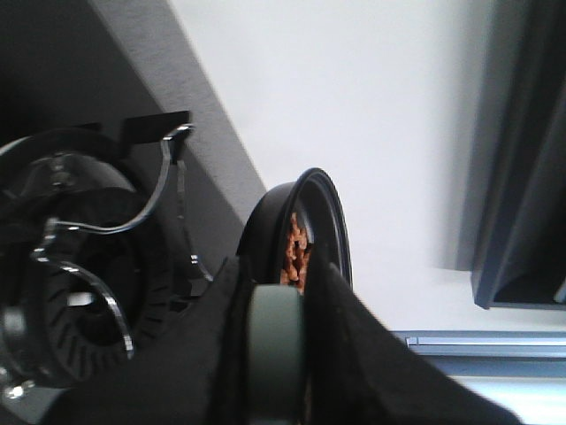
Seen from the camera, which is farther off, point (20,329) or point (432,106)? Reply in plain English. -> Of point (20,329) and point (432,106), the one farther from the camera is point (432,106).
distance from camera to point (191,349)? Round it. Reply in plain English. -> In camera coordinates, point (191,349) has a depth of 3 in.
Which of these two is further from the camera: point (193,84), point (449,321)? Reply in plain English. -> Comparing point (449,321) and point (193,84), the more distant object is point (449,321).
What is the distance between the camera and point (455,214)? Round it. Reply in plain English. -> From where the picture was taken, point (455,214) is about 26 in away.
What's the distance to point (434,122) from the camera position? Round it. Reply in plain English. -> The z-distance from the camera to point (434,122) is 20 in.
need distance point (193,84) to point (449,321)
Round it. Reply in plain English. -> The straight-line distance between point (193,84) and point (449,321) is 36 in.
